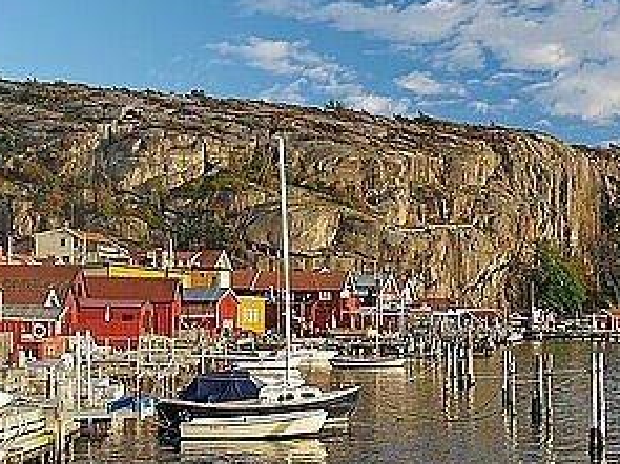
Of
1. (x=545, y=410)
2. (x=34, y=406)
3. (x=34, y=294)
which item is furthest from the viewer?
(x=34, y=294)

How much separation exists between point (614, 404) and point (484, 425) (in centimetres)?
1378

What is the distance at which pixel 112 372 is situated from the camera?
66.8m

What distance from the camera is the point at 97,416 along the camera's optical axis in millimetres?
45300

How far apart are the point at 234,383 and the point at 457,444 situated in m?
8.56

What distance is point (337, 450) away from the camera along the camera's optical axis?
43.4 m

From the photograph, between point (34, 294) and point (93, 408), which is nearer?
point (93, 408)

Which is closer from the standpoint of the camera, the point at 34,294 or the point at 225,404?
the point at 225,404

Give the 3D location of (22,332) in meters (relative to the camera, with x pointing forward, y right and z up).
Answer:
(67.35, -15.55, -5.45)

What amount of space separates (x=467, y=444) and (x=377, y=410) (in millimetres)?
13621

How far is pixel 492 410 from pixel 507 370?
6.72 feet

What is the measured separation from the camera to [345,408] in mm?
47821

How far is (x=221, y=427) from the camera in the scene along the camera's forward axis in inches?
1709

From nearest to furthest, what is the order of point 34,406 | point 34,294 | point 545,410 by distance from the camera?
point 34,406 → point 545,410 → point 34,294

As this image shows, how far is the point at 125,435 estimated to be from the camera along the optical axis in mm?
47087

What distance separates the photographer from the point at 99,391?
51416mm

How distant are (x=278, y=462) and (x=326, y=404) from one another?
19.9 feet

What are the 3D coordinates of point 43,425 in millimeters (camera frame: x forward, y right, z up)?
(39262, -8404, -6090)

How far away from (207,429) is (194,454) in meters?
2.06

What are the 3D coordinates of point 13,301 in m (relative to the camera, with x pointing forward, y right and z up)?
(71.28, -16.94, -3.97)

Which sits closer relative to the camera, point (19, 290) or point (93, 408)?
point (93, 408)

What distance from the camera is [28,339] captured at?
62710mm

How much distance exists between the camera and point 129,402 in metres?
49.8
